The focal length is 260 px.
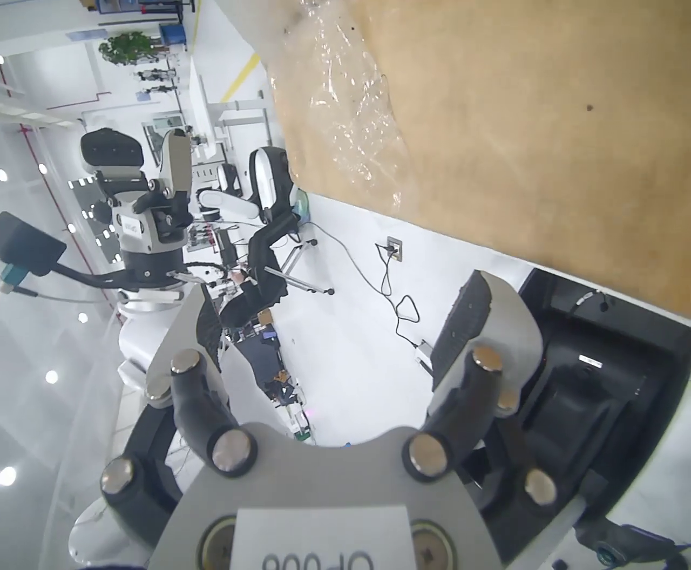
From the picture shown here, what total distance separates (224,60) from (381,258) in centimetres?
331.6

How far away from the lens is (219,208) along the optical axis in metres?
2.062

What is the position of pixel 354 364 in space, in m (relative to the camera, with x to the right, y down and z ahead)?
(0.154, 0.822, 2.373)

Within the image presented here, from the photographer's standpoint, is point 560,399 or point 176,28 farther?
point 176,28

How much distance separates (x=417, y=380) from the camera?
1.604 m

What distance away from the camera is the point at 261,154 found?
202.6 centimetres

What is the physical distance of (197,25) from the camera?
3658mm

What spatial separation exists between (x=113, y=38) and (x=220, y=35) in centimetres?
352.4

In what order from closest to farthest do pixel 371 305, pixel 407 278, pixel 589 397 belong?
pixel 589 397 → pixel 407 278 → pixel 371 305

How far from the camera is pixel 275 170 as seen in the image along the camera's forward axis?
2002 millimetres

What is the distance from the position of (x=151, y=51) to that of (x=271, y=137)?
5.219m

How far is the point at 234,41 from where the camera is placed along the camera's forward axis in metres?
2.534

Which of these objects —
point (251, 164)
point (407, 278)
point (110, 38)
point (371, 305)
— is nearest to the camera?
point (407, 278)

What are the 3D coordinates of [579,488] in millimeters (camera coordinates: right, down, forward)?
(547, 482, 507)

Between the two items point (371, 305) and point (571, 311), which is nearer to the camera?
point (571, 311)

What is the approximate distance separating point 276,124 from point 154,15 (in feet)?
15.606

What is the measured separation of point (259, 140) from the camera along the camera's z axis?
2.733 m

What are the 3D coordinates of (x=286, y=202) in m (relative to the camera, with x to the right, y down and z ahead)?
(-0.405, -0.574, 2.067)

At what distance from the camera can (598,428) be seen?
49.0cm

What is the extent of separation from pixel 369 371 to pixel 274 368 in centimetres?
343.5

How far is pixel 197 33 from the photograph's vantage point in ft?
12.663

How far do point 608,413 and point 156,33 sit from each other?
25.075ft

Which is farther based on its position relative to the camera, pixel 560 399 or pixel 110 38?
pixel 110 38
